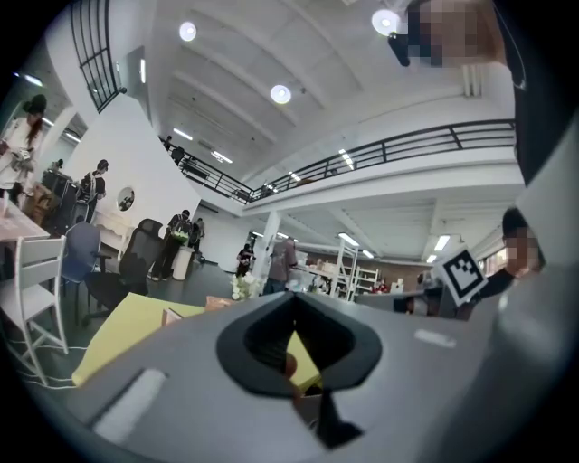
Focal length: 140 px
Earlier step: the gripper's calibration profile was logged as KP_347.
Query: Camera distance of pixel (287, 231)?
Result: Roughly 5.6 m
Query: So how far is the point @ (398, 146) from pixel (223, 115)?
Result: Roughly 5.8 m
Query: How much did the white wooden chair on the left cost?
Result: Can't tell from the photo.
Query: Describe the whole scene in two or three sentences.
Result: A fisheye camera looks past dark gripper jaws at a grey tabletop with a yellow sheet-like item on it. Beyond the table is a spacious white hall with chairs, ceiling lights and an upper level edged by dark railings. Several people are standing around the room, and a black-and-white square marker is visible on the right.
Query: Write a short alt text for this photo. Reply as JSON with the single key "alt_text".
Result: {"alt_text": "Fisheye view from a gripper over a grey table in a large white hall, with several people in the background"}
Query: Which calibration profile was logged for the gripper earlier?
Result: KP_347
Query: Compute the depth of pixel (225, 199) in camera coordinates.
Result: Roughly 4.9 m
